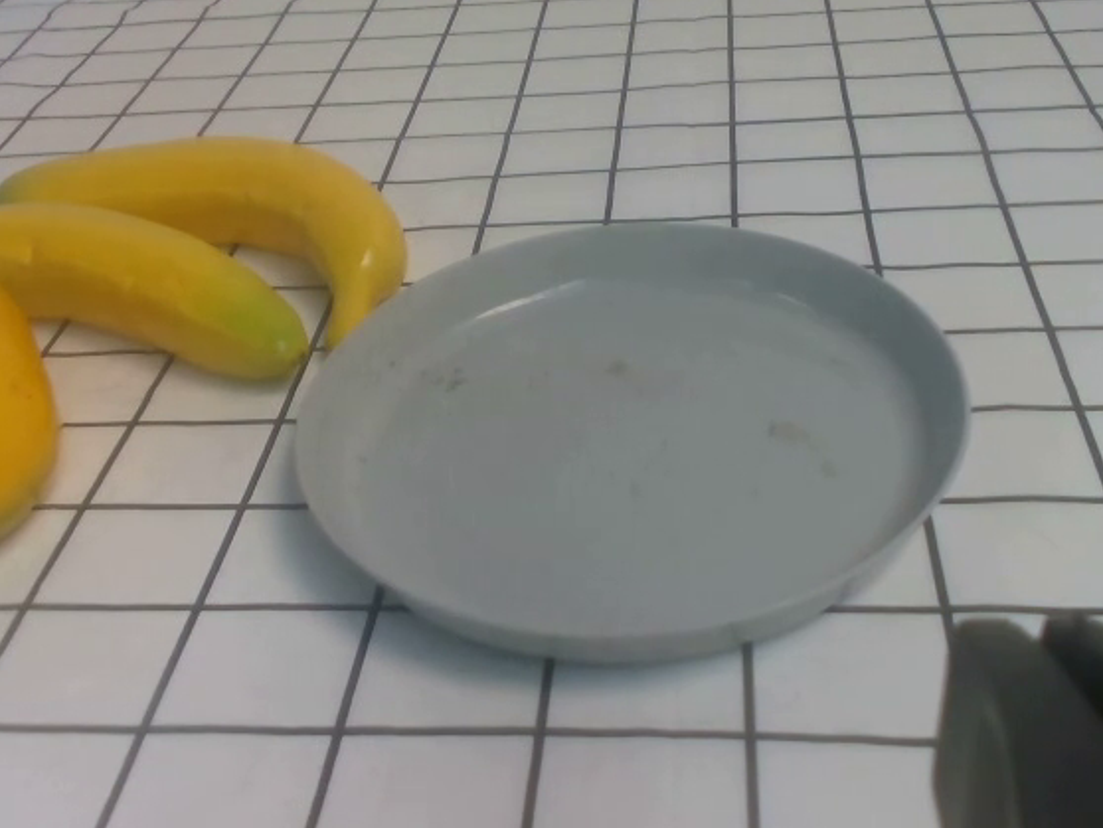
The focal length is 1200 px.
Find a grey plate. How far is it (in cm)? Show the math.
Location: (613, 443)
Opposite edges: (297, 443), (963, 443)
Apparent span = 963 - 297 = 666 px
Physical span ~ 18.4 cm
Distance from the camera = focal length * physical span / apparent span = 1200 * 18.4 / 666 = 33.2 cm
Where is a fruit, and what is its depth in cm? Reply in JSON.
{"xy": [257, 192], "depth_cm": 42.9}
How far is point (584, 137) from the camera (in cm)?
51.2
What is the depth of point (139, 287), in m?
0.383
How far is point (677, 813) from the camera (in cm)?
26.1
